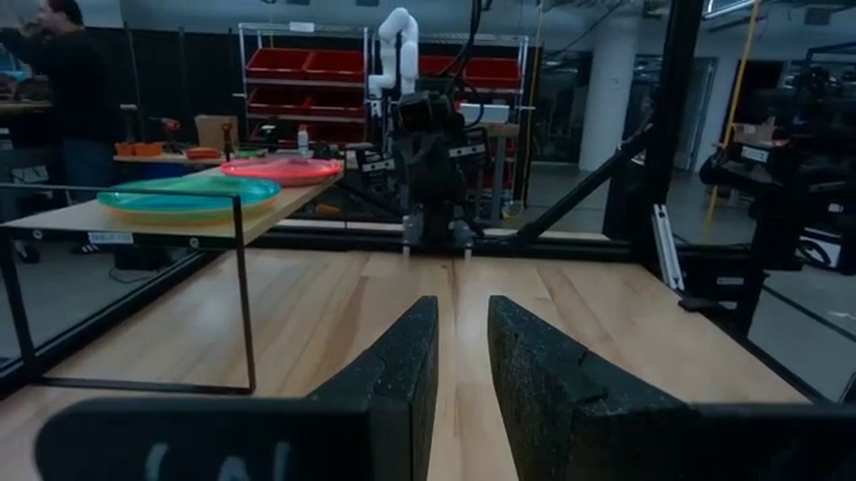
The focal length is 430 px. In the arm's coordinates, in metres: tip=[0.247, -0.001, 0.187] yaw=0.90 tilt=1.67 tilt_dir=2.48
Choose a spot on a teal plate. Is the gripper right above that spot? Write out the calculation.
Teal plate: pixel (257, 191)
Where the gripper would land: below the image
Error right in the image ≈ -0.187 m
Error up in the image ≈ 0.333 m
Image right, in the arm's axes = (cos(yaw), sin(yaw)) = (cos(0.90), sin(0.90)) = (0.622, 0.783)
Image up, in the arm's axes = (-sin(yaw), cos(yaw)) = (-0.783, 0.622)
Move = error right × image right + error up × image up = -0.187 × (0.622, 0.783) + 0.333 × (-0.783, 0.622) = (-0.377, 0.061) m
New position = tip + move = (0.247, -0.001) + (-0.377, 0.061) = (-0.130, 0.060) m
Length of the move = √((-0.377)² + 0.061²) = 0.382 m
Lined up (within 0.02 m)? 0.382 ≥ 0.02, so no
